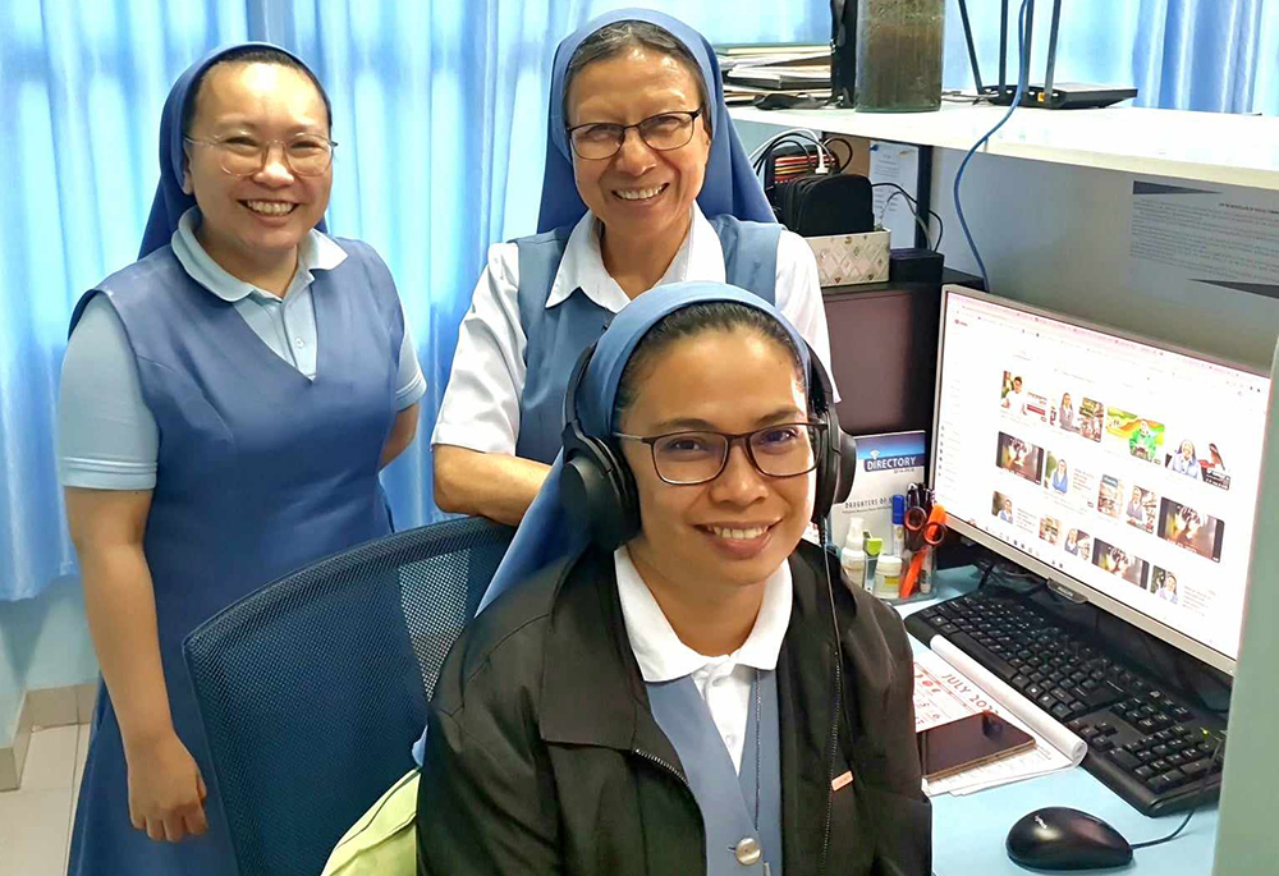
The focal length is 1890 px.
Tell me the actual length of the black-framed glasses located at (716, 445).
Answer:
0.5 feet
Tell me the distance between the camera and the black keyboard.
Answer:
5.2 feet
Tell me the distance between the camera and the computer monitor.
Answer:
5.4 feet
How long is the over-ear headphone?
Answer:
0.7 feet
